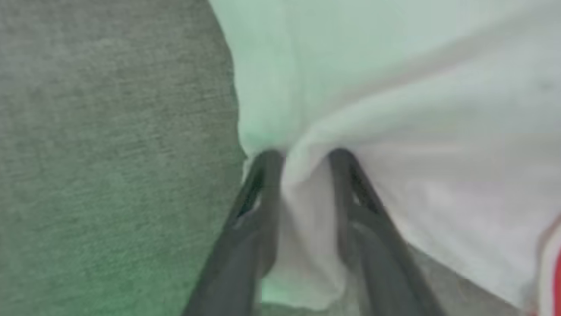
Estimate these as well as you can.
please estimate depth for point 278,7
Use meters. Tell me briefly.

The estimated depth of point 278,7 from the camera is 0.090 m.

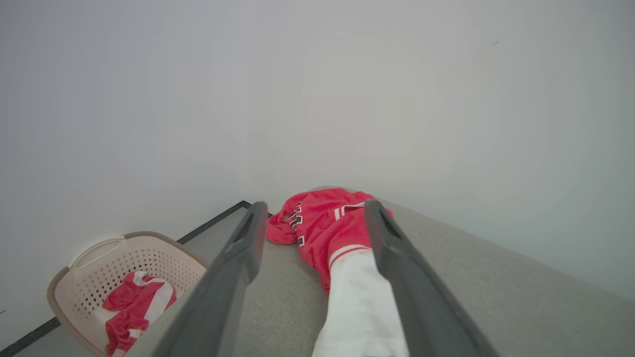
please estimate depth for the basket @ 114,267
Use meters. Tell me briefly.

The estimated depth of the basket @ 114,267 from the camera is 0.560 m.

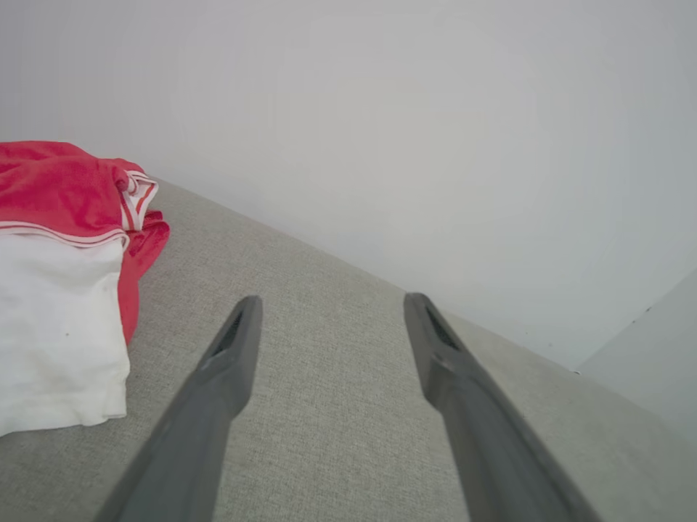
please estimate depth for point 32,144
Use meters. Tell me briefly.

The estimated depth of point 32,144 from the camera is 0.281 m.

